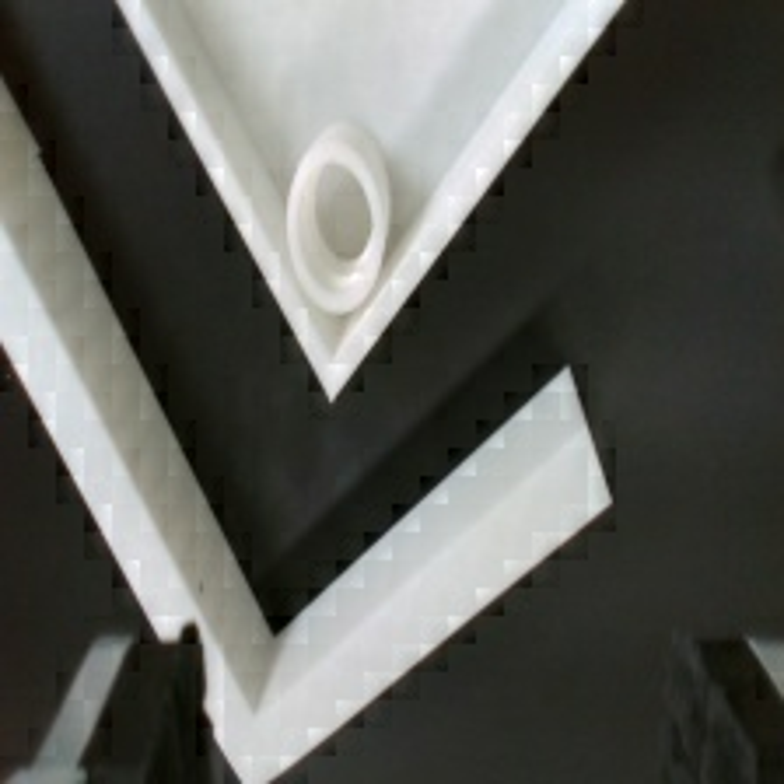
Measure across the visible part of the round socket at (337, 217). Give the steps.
Actual span ~ 3.4 cm
Edges: (288, 217), (390, 217)
Apparent span = 390 - 288 = 102 px
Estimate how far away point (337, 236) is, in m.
0.210
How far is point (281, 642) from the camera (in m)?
0.248
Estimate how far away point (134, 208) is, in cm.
21.4
